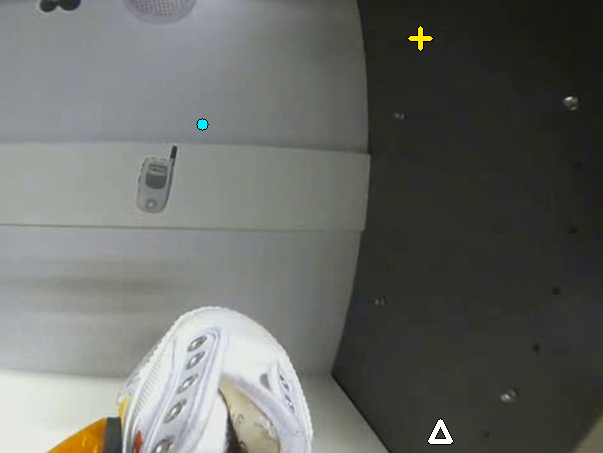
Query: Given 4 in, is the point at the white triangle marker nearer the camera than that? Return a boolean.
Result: false
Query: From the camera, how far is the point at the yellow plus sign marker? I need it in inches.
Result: 10.1 in
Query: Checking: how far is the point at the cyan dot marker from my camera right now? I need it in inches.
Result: 12.0 in
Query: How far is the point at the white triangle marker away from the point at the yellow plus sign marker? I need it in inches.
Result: 11.0 in
